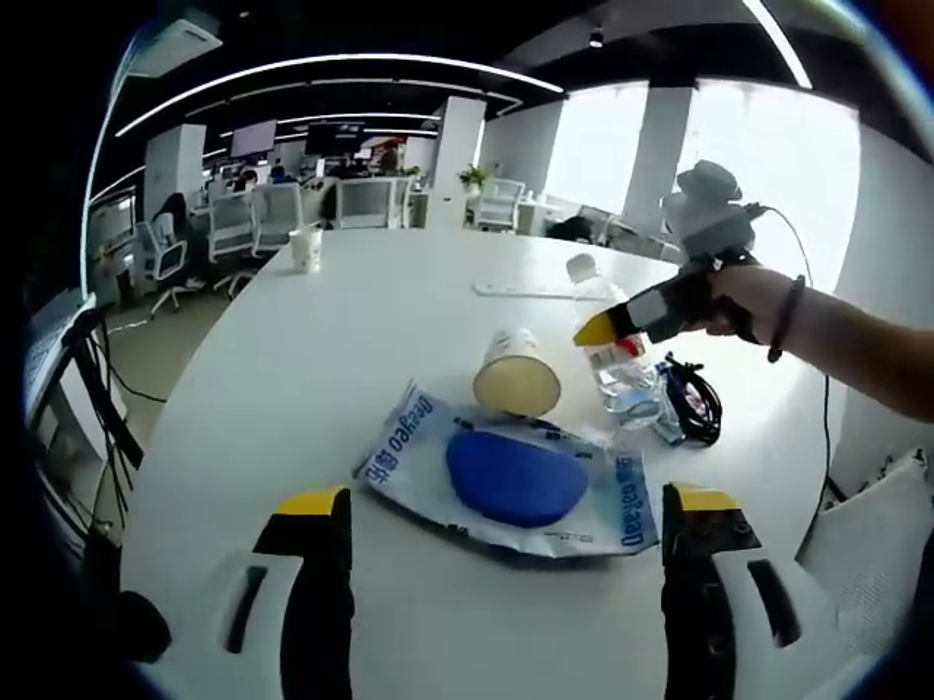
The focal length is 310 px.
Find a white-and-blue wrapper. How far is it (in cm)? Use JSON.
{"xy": [610, 521], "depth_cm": 19.0}
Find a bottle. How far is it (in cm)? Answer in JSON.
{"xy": [628, 379], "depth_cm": 23.8}
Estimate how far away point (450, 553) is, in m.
0.166
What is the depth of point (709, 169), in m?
0.156
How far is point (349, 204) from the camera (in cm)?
184.9
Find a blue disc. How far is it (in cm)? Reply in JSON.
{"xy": [523, 484], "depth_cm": 20.8}
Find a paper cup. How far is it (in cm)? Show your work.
Position in the image: (514, 382)
Opposite edges: (482, 365), (557, 378)
Size in pixels = sqrt((557 - 482)^2 + (378 - 365)^2) = 76 px
Actual size ≈ 6.3 cm
Depth = focal length * actual size / size in pixels = 310 * 6.3 / 76 = 25.7 cm
